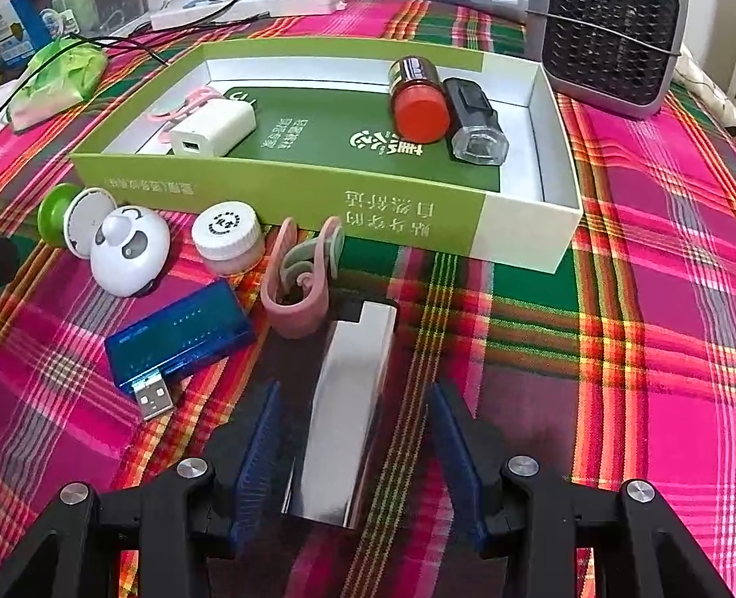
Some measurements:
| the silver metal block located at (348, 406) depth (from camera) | 0.118 meters |
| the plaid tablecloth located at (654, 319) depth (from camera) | 0.141 meters |
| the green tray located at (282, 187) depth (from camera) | 0.151 meters |
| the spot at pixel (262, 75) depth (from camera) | 0.255 meters |
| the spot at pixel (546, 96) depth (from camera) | 0.190 meters |
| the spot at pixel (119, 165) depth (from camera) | 0.158 meters |
